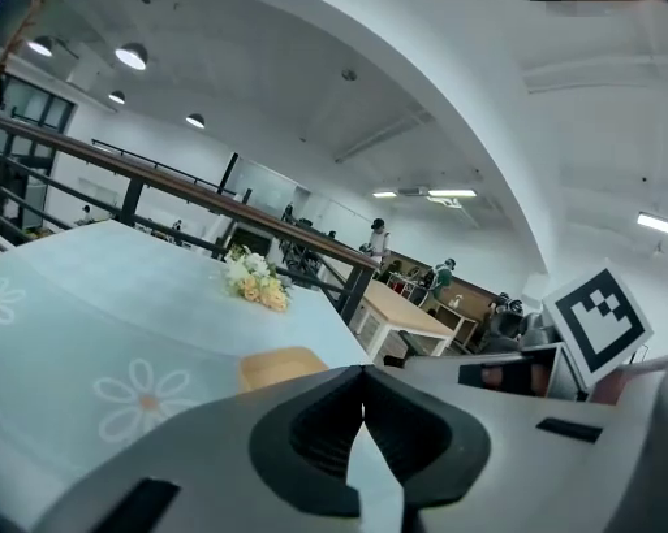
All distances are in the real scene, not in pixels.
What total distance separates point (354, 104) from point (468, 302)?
15.375 ft

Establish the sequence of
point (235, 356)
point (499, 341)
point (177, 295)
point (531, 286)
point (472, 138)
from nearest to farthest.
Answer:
point (235, 356)
point (177, 295)
point (499, 341)
point (472, 138)
point (531, 286)

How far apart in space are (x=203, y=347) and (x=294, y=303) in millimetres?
400

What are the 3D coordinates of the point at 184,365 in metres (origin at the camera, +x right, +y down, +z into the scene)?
(-0.252, 0.161, 0.270)

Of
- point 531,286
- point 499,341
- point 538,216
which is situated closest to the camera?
point 499,341

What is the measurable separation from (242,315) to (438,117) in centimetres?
162.4

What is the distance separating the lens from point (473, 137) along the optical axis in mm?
1052

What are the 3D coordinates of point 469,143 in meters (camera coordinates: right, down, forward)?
(0.988, -0.943, 1.137)

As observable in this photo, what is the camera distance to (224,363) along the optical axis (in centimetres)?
32.3

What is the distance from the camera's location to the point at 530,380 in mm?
78

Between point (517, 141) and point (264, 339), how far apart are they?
242.6 cm

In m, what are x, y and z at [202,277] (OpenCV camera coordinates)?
(-0.414, 0.033, 0.574)

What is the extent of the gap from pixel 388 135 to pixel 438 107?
2885mm

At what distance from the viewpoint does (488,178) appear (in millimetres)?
1366

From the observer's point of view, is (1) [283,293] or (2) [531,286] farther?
(2) [531,286]

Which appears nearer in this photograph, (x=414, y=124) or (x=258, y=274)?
(x=258, y=274)

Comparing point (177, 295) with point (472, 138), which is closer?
point (177, 295)

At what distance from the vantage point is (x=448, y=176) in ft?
11.974

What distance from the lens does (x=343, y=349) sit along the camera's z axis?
1.814 feet

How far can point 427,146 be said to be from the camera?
122.99 inches

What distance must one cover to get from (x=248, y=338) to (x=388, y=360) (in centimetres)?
112.8

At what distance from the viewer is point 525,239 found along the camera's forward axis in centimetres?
189.0

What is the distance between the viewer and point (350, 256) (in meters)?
1.083
